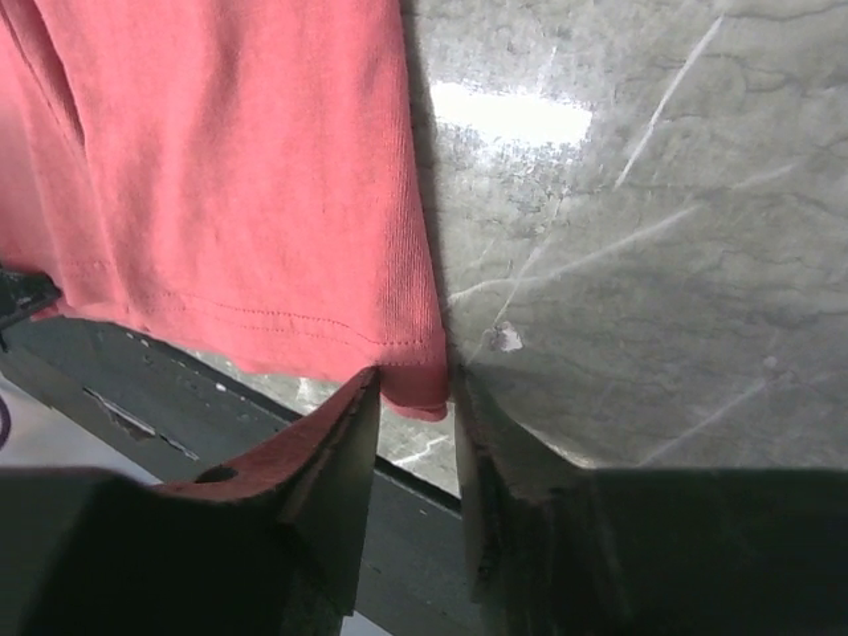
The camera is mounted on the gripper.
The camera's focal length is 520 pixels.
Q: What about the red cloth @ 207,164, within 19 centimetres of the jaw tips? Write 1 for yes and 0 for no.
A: 1
